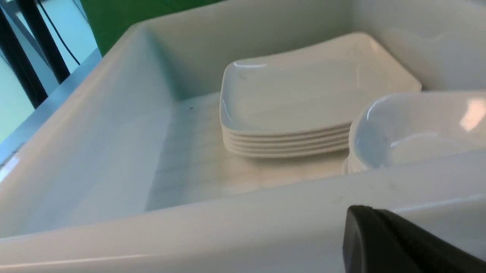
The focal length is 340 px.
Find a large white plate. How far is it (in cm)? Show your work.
Pixel: (297, 91)
Edges: (219, 110), (401, 66)
Apparent size = √((401 − 219)² + (110 − 66)²) = 187 px
Physical size ≈ 23.0 cm
Distance = focal length × physical size / apparent size = 340 × 23.0 / 187 = 41.8 cm
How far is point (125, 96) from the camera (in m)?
0.426
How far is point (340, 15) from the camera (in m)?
0.573
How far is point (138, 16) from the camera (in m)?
0.586
